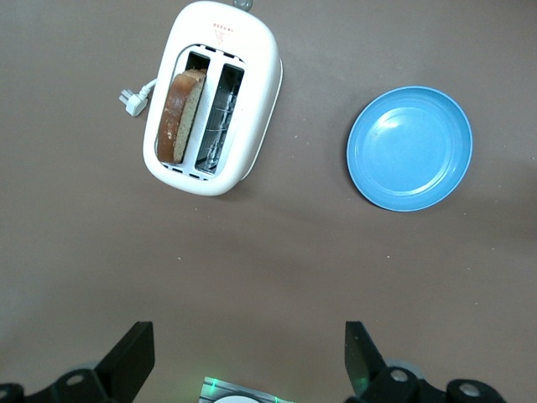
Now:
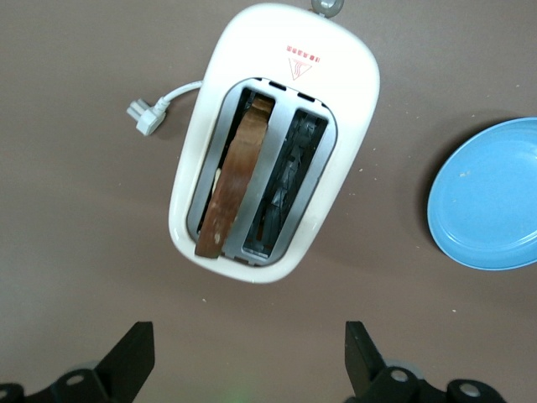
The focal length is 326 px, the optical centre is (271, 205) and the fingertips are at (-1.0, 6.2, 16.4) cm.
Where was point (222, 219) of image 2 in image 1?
[171, 120]
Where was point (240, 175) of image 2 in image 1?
[181, 91]
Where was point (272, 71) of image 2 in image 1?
[205, 39]
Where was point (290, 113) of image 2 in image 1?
[220, 67]
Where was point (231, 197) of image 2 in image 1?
[176, 106]
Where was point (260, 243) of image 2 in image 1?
[207, 166]
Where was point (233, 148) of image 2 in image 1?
[178, 76]
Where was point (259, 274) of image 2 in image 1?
[207, 184]
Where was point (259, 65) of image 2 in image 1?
[197, 36]
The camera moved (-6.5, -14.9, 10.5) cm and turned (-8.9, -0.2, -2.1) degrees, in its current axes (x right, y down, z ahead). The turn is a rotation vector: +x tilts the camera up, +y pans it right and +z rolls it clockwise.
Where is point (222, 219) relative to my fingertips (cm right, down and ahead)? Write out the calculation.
Same point in image 1: (171, 120)
Lens distortion: small
With the camera's turn undone = (171, 120) rotated by (8.9, 0.2, 2.1) degrees = (171, 59)
Disparity in y = 59 - 219 = -160 px
Pixels from centre = 59 - 205 = -146 px
Depth = (focal length · move down - pixels from centre · move ahead) / disparity = (326 · (-14.9) - (-146) · 10.5) / (-160) = (-4857.4 - (-1533)) / (-160) = -3324.4 / (-160) = 20.8 cm
Right of the camera = (x - centre x) · depth / focal length = (222 - 271) · 20.8 / 326 = -3.1 cm
Down from the camera = (y - centre y) · depth / focal length = (219 - 205) · 20.8 / 326 = 0.9 cm
Offset = (right, down, depth) - fingertips = (-3.1, 0.9, 20.8) - (-1.0, 6.2, 16.4) = (-2.1, -5.3, 4.4) cm
Would closing now pinch that exact spot? no
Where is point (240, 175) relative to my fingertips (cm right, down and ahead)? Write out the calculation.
Same point in image 1: (181, 91)
Lens distortion: small
With the camera's turn undone = (181, 91) rotated by (8.9, 0.2, 2.1) degrees = (181, 27)
Disparity in y = 27 - 175 = -148 px
Pixels from centre = 27 - 205 = -178 px
Depth = (focal length · move down - pixels from centre · move ahead) / disparity = (326 · (-14.9) - (-178) · 10.5) / (-148) = (-4857.4 - (-1869)) / (-148) = -2988.4 / (-148) = 20.2 cm
Right of the camera = (x - centre x) · depth / focal length = (240 - 271) · 20.2 / 326 = -1.9 cm
Down from the camera = (y - centre y) · depth / focal length = (175 - 205) · 20.2 / 326 = -1.9 cm
Offset = (right, down, depth) - fingertips = (-1.9, -1.9, 20.2) - (-1.0, 6.2, 16.4) = (-0.9, -8.1, 3.8) cm
Would closing now pinch that exact spot? no
